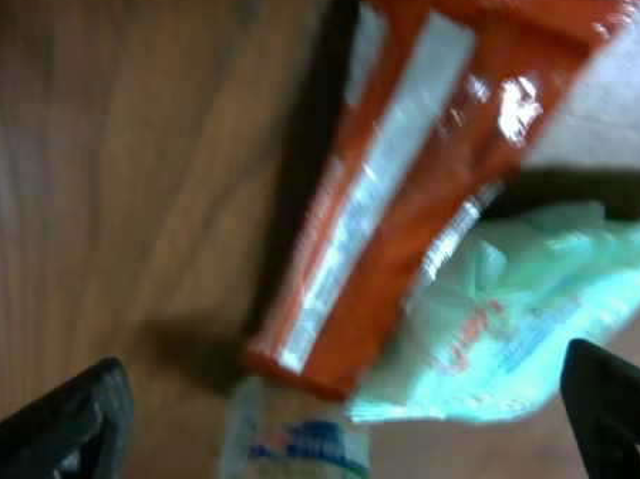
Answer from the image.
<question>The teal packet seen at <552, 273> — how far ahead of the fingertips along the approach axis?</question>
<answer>~3.8 centimeters</answer>
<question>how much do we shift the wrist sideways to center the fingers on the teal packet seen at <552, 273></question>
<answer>6.0 centimeters to the right</answer>
